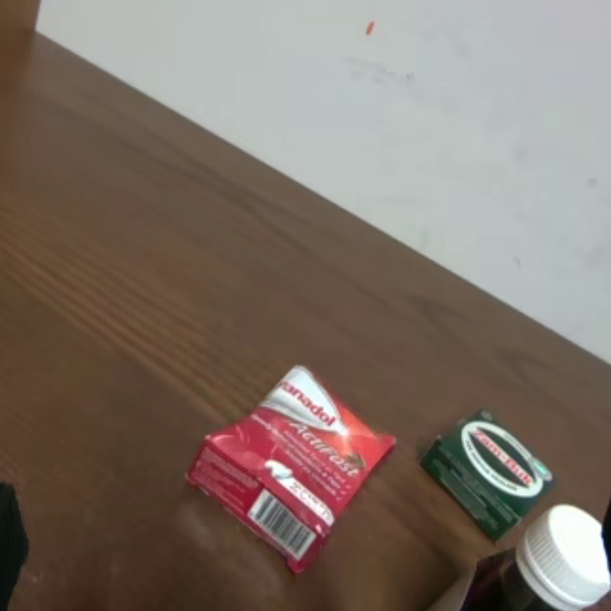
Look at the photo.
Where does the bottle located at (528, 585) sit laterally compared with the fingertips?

78 millimeters to the right

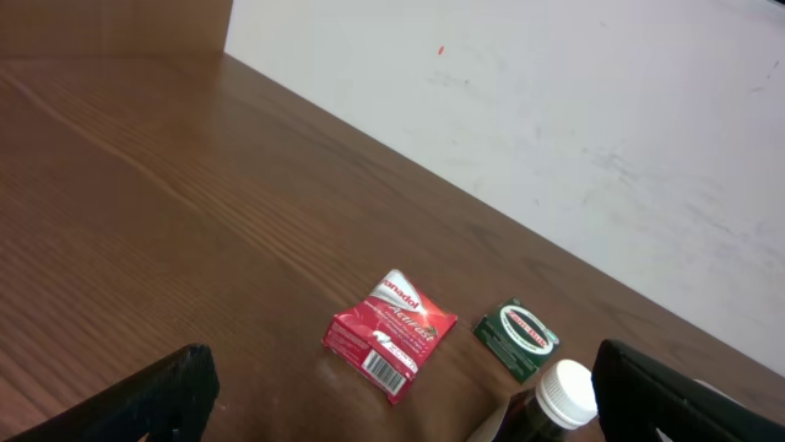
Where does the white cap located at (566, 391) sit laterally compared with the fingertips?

88 millimeters to the right

